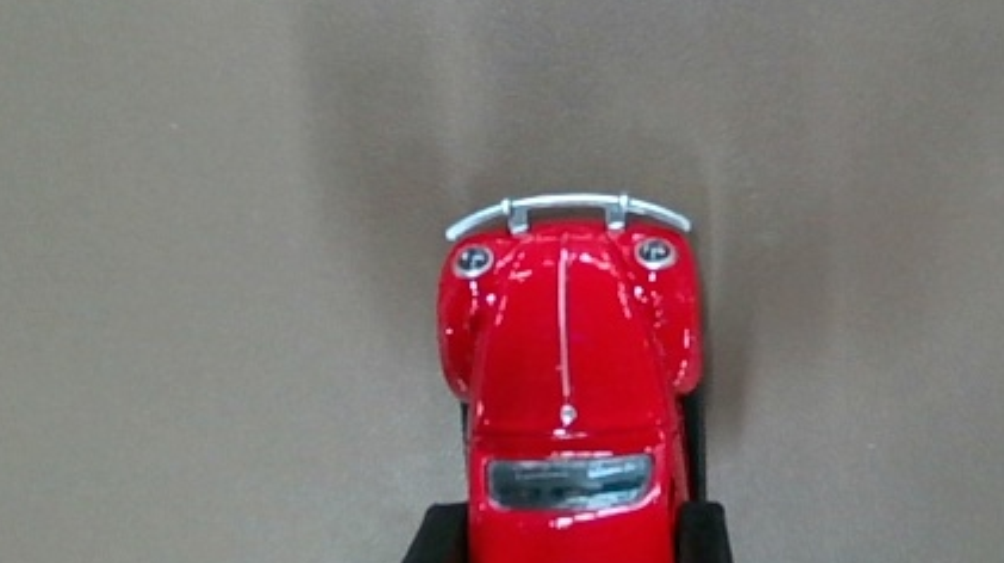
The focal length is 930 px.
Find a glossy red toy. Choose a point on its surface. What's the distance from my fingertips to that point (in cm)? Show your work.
Where the fingertips would meet: pixel (576, 555), depth: about 16.4 cm
Glossy red toy: pixel (571, 308), depth: about 14.0 cm
Forward = object depth - fingertip depth = 14.0 - 16.4 = -2.4 cm
Right of the fingertips: about 0.1 cm
Down from the fingertips: about -4.7 cm
Total distance = sqrt(forward^2 + right^2 + down^2) = sqrt((-2.4)^2 + 0.1^2 + (-4.7)^2) = 5.3 cm
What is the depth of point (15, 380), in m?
0.173
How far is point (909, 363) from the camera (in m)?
0.171
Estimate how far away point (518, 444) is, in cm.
13.7
